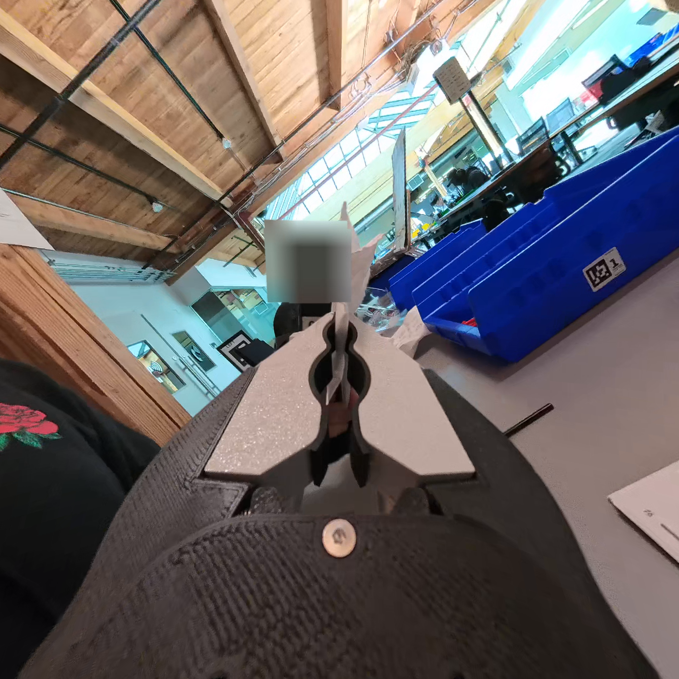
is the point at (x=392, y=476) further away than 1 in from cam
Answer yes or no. yes
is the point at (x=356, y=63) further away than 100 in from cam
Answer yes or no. yes
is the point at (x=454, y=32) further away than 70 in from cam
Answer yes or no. yes
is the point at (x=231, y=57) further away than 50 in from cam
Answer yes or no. yes
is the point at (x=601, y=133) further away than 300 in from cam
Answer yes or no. no
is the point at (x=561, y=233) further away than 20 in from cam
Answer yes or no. no
